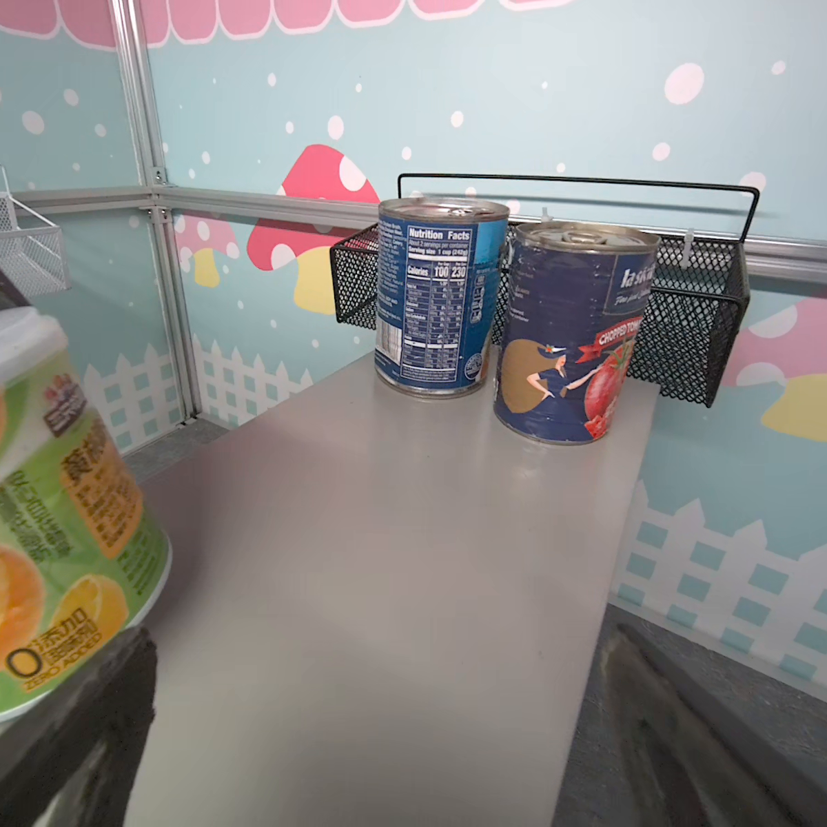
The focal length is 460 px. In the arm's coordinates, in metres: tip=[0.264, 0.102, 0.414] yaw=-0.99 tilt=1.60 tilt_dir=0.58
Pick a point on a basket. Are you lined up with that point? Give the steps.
Basket: at (686, 377)
Spot straight below the gripper: (363, 820)
Offset right in the image ~ 0.244 m
Offset up in the image ~ 0.262 m
Image right, in the arm's axes = (cos(yaw), sin(yaw)) = (cos(-0.99), sin(-0.99)) = (0.549, -0.836)
Image up, in the arm's axes = (-sin(yaw), cos(yaw)) = (0.836, 0.549)
Move = offset right * image right + offset up * image up = 0.244 * (0.549, -0.836) + 0.262 * (0.836, 0.549) = (0.353, -0.060) m
Target = tip + move = (0.264, 0.102) + (0.353, -0.060) = (0.617, 0.042) m
Length of the move = sqrt(0.353**2 + (-0.060)**2) = 0.358 m
Lined up (within 0.02 m)? 0.358 >= 0.02, so no
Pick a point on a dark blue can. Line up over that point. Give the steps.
Dark blue can: at (584, 268)
Spot straight below the gripper: (363, 820)
Offset right in the image ~ 0.103 m
Offset up in the image ~ 0.167 m
Image right, in the arm's axes = (cos(yaw), sin(yaw)) = (cos(-0.99), sin(-0.99)) = (0.549, -0.836)
Image up, in the arm's axes = (-sin(yaw), cos(yaw)) = (0.836, 0.549)
Move = offset right * image right + offset up * image up = 0.103 * (0.549, -0.836) + 0.167 * (0.836, 0.549) = (0.196, 0.006) m
Target = tip + move = (0.264, 0.102) + (0.196, 0.006) = (0.460, 0.108) m
Length of the move = sqrt(0.196**2 + 0.006**2) = 0.196 m
Lined up already (within 0.02 m)? 0.196 >= 0.02, so no
